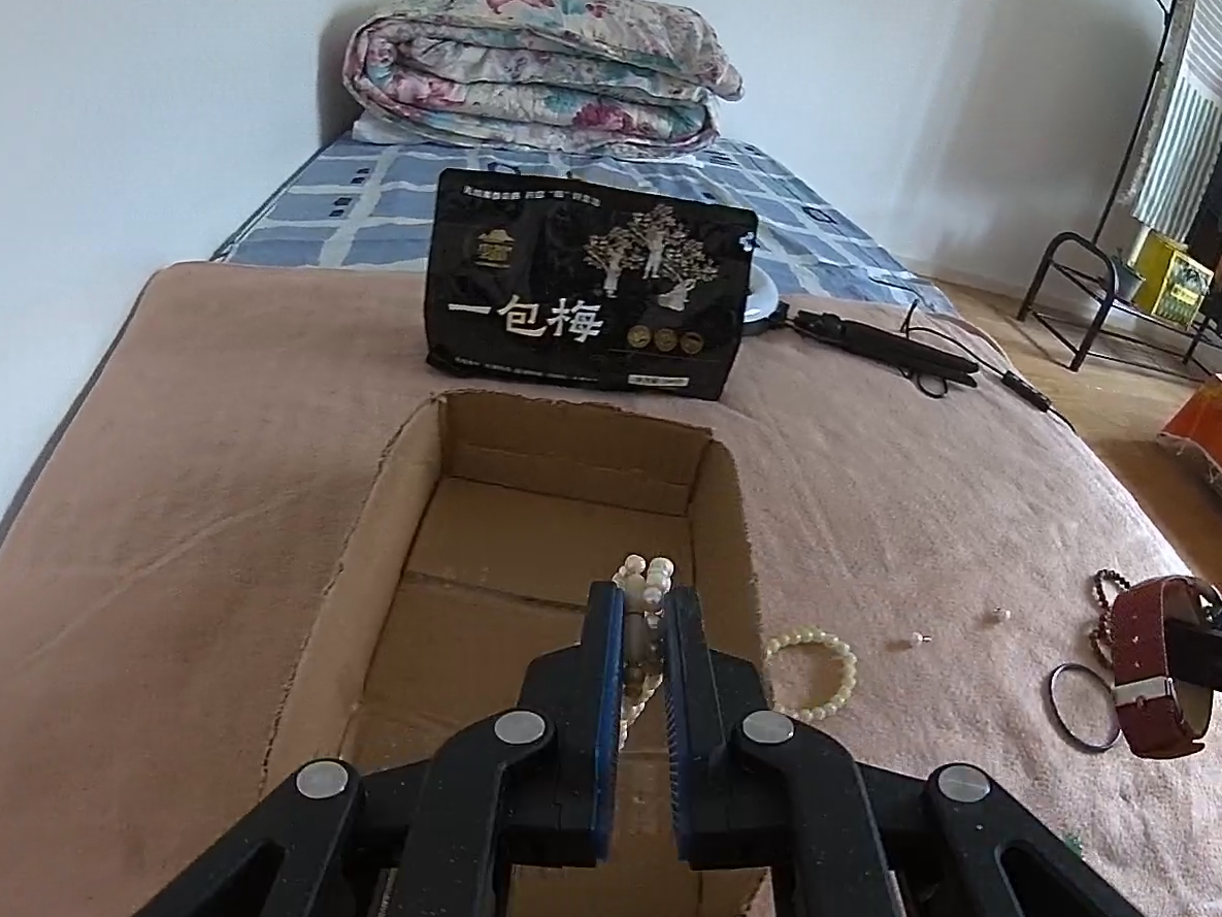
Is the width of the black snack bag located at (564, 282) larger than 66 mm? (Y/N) Y.
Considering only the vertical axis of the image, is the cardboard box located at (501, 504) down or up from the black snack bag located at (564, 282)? Down.
